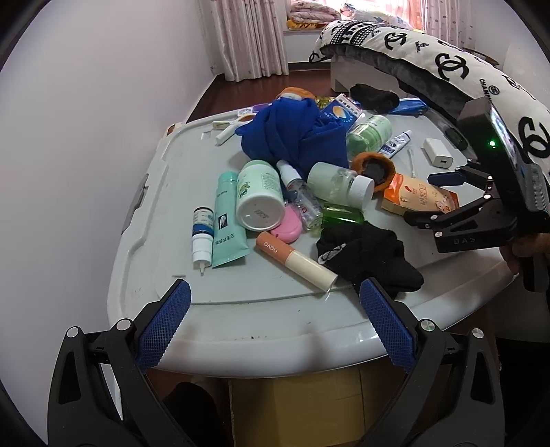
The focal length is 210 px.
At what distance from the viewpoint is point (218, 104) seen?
1374mm

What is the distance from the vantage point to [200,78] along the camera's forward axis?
1.215 metres

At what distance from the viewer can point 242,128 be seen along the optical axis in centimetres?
25.2

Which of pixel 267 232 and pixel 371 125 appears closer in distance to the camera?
pixel 267 232

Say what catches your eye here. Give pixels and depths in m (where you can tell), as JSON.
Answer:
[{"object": "teal tube", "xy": [227, 220], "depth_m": 0.211}, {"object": "patterned pillow", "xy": [447, 58]}, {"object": "white dropper bottle", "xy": [202, 230], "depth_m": 0.207}, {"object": "peach-and-cream novo tube", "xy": [296, 261], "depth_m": 0.184}, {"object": "black sock", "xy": [368, 256], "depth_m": 0.157}, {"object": "blue cloth", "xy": [296, 134], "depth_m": 0.213}]

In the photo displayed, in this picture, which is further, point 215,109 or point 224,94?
point 224,94

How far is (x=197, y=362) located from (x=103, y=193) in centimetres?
55.4

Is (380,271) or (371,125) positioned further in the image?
(371,125)

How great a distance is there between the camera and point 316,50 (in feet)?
3.240

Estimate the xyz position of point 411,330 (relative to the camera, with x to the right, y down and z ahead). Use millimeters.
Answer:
(51, 40, 60)

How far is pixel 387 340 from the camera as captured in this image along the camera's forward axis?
0.072 m

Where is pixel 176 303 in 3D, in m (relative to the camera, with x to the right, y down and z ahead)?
(-0.049, 0.039, 0.089)

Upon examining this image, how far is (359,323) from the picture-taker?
0.158 meters

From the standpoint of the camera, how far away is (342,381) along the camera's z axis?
1.213 feet

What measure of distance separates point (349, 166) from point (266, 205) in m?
0.147

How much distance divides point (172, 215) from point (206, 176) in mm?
76

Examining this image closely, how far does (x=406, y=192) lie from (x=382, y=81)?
0.737 meters

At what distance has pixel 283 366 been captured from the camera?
144 mm
